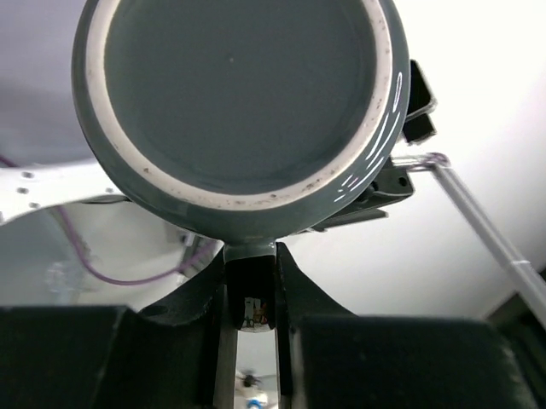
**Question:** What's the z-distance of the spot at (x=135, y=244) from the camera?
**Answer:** 103.3 cm

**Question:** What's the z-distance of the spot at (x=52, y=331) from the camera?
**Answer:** 3.2 cm

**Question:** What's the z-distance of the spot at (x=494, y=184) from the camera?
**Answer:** 111.8 cm

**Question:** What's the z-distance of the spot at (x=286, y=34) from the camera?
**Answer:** 10.1 cm

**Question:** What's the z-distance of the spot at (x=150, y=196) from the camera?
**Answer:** 9.5 cm

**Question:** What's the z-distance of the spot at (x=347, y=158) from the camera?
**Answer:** 9.7 cm

